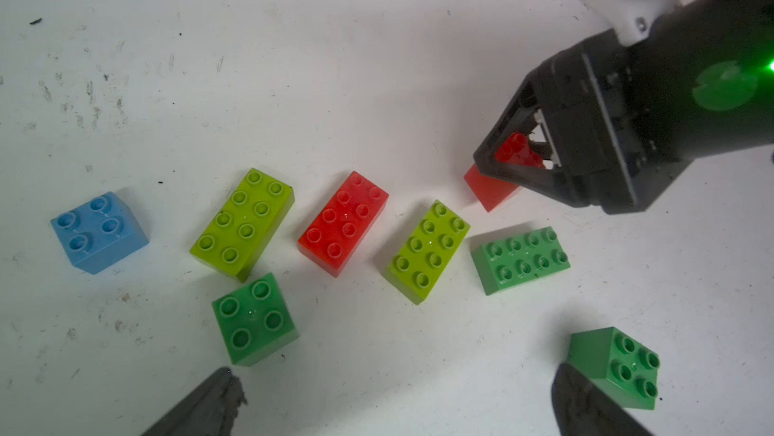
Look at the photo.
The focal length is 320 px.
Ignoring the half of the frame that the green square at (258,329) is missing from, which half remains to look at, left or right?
left

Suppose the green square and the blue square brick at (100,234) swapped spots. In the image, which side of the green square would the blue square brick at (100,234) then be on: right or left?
right

